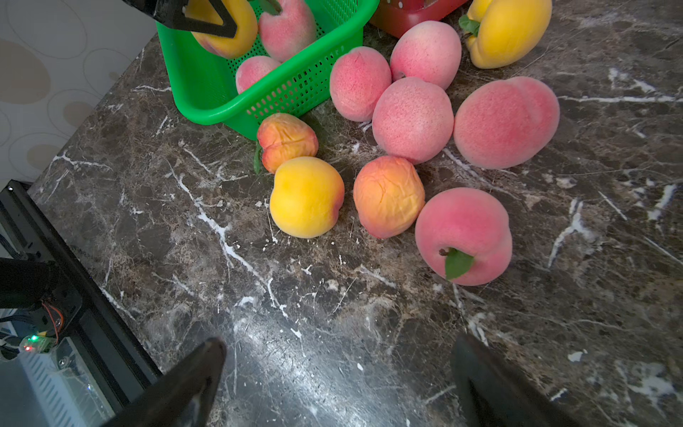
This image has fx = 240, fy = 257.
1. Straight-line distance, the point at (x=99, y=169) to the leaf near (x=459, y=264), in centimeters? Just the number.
60.3
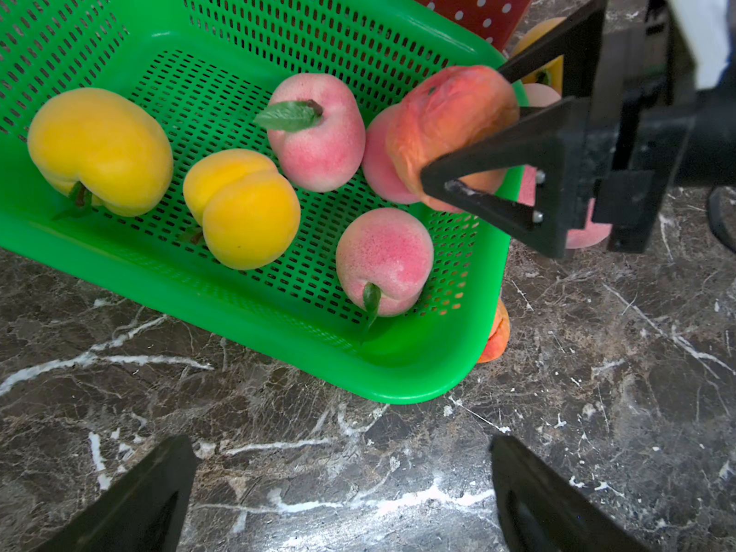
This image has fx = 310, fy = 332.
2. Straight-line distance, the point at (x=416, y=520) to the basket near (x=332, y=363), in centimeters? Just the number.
17.5
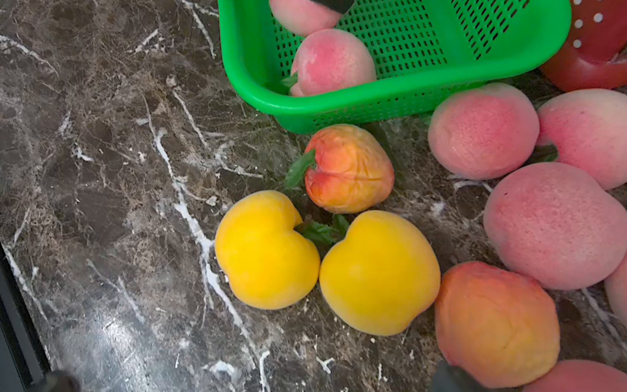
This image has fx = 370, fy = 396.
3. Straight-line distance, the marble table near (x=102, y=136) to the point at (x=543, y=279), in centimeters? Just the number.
41.1
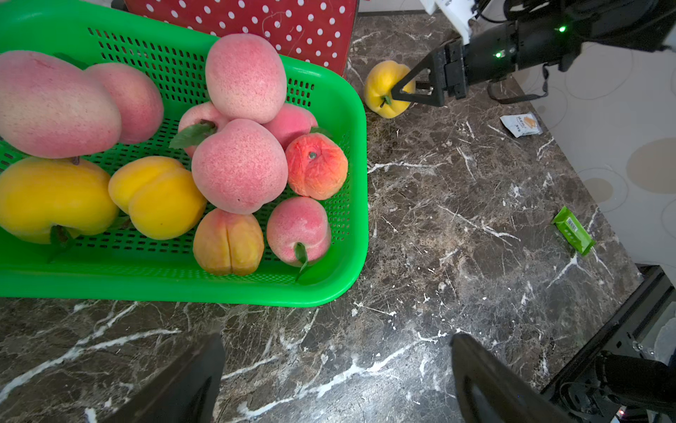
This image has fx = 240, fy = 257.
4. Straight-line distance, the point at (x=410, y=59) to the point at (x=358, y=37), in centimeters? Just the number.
11.8
